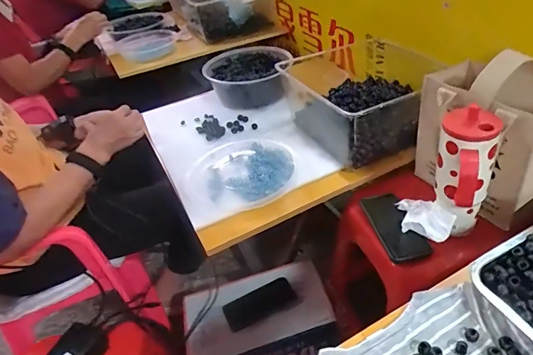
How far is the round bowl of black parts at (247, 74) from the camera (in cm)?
110.2
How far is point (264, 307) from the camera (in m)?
0.944
